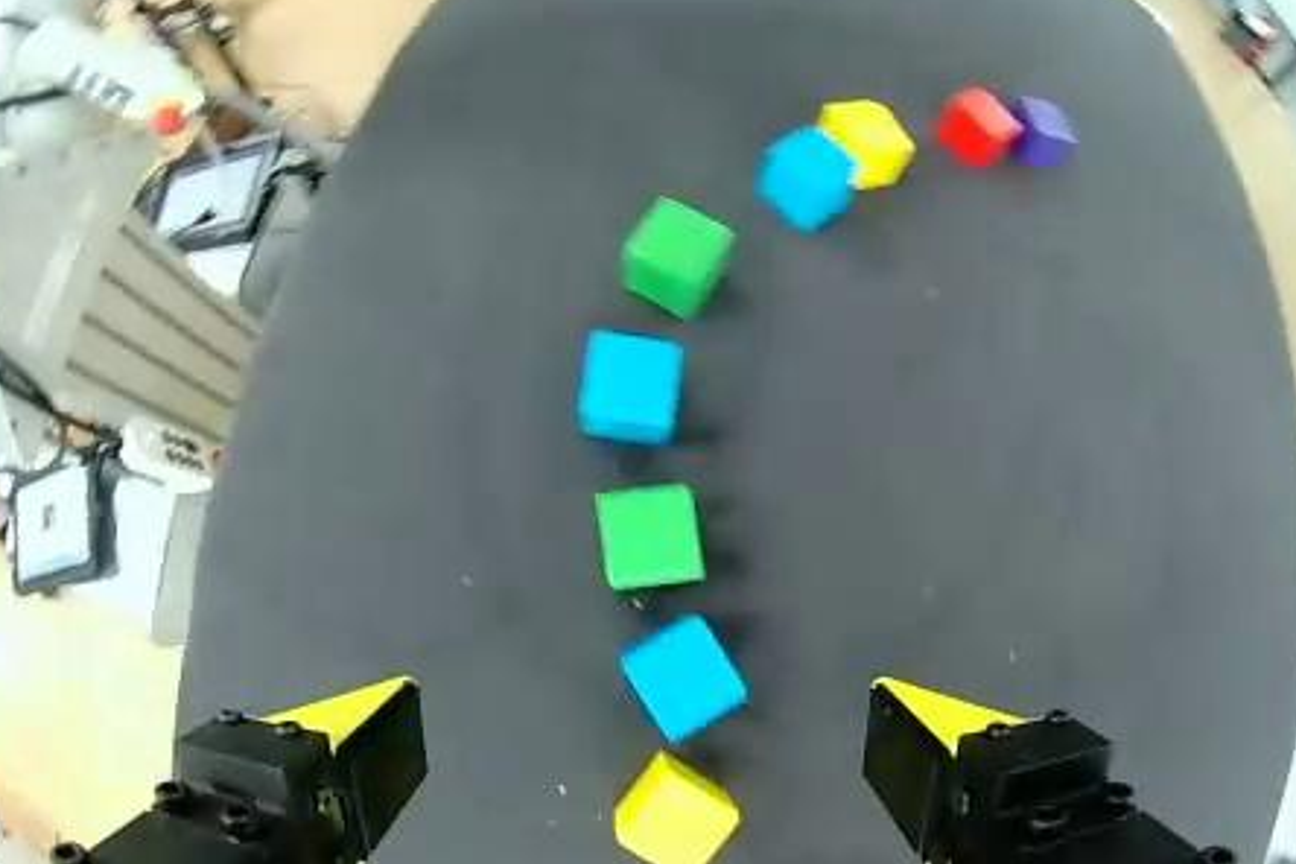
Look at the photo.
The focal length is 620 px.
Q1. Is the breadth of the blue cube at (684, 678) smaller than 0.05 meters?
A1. Yes.

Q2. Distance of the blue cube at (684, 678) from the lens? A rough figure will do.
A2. 7 inches.

